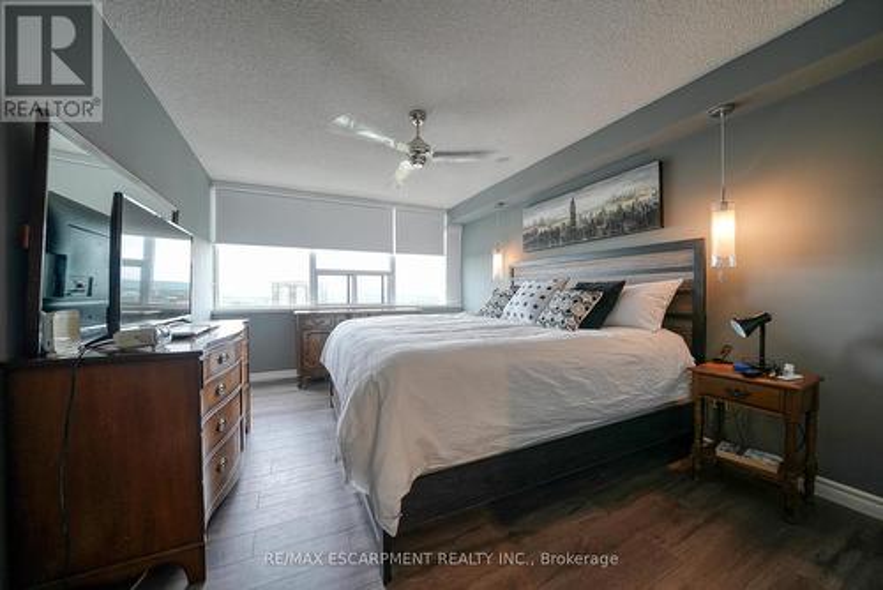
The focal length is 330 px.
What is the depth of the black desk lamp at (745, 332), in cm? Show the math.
Endpoints: (760, 312), (760, 371)
Real size ≈ 32.6 cm
Size in pixels = 371 − 312 = 59 px
Depth = focal length × real size ÷ size in pixels = 330 × 32.6 ÷ 59 = 182.3 cm
